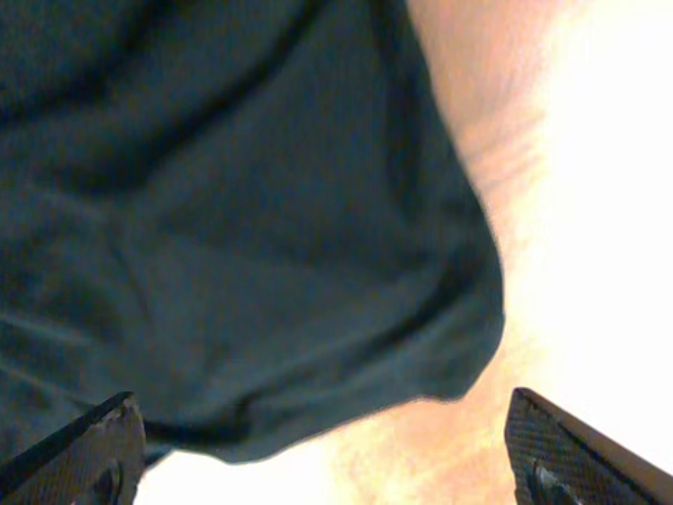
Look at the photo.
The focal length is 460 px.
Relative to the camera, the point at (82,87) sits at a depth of 242 mm.
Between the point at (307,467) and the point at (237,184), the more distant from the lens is the point at (307,467).
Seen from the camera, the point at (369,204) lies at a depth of 272 mm.
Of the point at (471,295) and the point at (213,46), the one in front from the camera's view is the point at (213,46).
